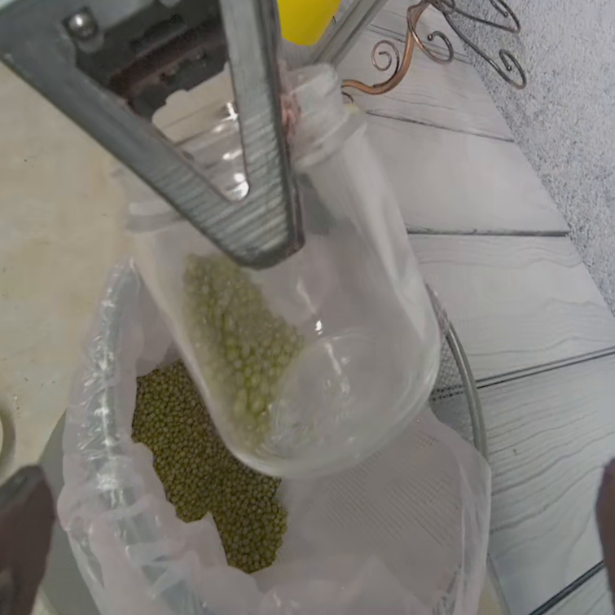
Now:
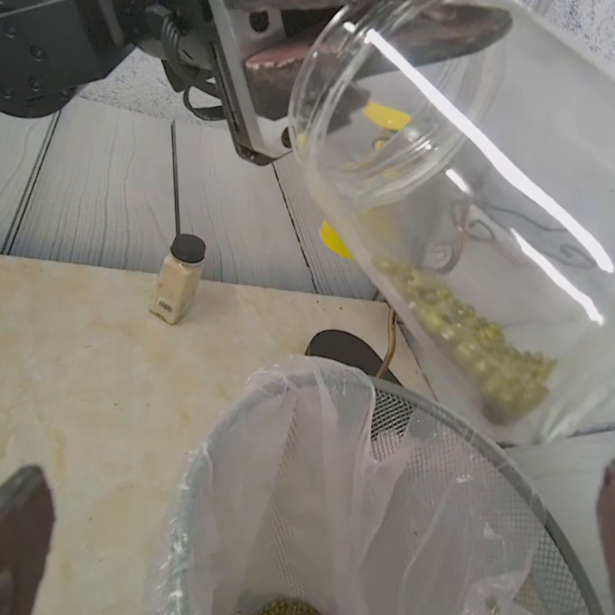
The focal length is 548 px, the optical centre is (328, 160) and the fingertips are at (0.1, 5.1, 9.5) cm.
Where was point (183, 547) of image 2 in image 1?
[109, 365]
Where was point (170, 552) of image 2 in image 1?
[95, 369]
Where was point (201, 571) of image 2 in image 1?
[126, 381]
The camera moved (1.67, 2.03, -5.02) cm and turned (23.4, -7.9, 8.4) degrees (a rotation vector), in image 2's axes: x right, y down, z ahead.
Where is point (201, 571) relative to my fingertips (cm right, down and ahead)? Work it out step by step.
Same point in image 1: (126, 381)
Lens distortion: small
With the camera's turn undone = (126, 381) rotated by (-23.4, 7.9, -8.4) degrees = (221, 728)
Parallax in y = 728 - 571 = 157 px
Pixels from centre = 728 - 160 = 568 px
Depth = (focal length * move down - pixels from centre * move ahead) / parallax = (548 * 2.03 - 568 * (-5.02)) / 157 = (1112.44 - (-2851.36)) / 157 = 3963.8 / 157 = 25.2 cm
Right of the camera ~ -5.9 cm
Down from the camera ~ 17.6 cm
Offset = (right, down, depth) - fingertips = (-5.9, 17.6, 25.2) - (0.1, 5.1, 9.5) = (-6.0, 12.5, 15.7) cm
Would closing now pinch that exact spot? no
